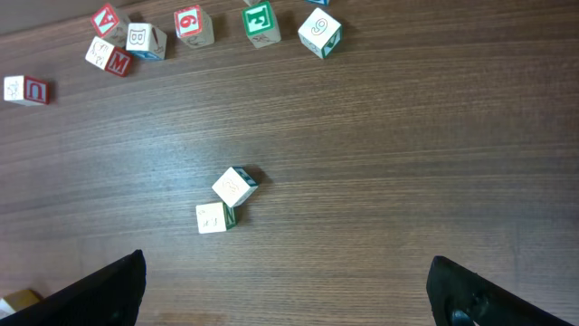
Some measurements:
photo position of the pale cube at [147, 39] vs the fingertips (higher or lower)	Higher
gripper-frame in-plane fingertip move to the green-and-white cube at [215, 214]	Left: 73 mm, then down: 100 mm
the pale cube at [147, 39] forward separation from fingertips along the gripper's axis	271 mm
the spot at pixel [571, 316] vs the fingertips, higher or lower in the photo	Lower
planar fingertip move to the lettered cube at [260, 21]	Left: 28 mm, then up: 78 mm
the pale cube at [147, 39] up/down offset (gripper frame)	Up: 61 mm
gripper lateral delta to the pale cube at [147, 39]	Left: 153 mm
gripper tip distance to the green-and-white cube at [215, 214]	215 mm
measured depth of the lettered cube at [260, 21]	292 mm
